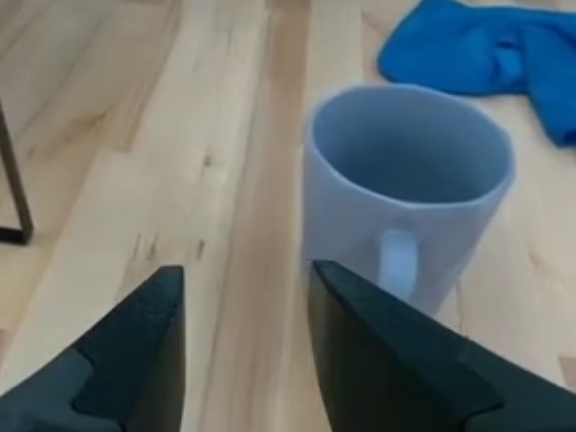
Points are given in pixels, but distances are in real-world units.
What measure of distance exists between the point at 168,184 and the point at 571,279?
23.2 centimetres

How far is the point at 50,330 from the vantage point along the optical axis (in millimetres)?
310

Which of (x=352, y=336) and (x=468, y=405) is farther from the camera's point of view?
(x=352, y=336)

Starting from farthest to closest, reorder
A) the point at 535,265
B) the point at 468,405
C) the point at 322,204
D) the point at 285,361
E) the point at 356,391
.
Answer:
1. the point at 535,265
2. the point at 285,361
3. the point at 322,204
4. the point at 356,391
5. the point at 468,405

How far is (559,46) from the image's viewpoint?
0.513m

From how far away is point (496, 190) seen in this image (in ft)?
0.873

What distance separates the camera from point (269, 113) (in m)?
0.461

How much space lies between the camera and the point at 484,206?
10.44 inches

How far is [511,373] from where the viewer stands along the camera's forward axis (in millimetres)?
72

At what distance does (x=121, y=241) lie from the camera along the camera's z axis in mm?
358

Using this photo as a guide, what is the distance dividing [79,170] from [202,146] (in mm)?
83

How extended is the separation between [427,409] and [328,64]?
1.537 feet

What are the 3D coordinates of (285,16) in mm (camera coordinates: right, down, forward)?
(-4, -178, 569)

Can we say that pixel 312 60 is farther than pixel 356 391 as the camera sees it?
Yes

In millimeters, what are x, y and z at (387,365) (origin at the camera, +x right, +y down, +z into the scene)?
(11, 17, 77)

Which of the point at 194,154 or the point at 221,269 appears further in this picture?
the point at 194,154

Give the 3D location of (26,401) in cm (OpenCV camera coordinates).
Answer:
(-2.5, 1.8, 5.9)

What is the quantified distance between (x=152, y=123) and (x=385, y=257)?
0.239 m

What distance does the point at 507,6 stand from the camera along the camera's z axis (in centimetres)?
56.0

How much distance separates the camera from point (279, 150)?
0.432m

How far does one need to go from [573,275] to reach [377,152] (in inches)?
5.21

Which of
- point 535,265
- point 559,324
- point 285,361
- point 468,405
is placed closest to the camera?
point 468,405

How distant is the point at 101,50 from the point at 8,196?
0.181 m
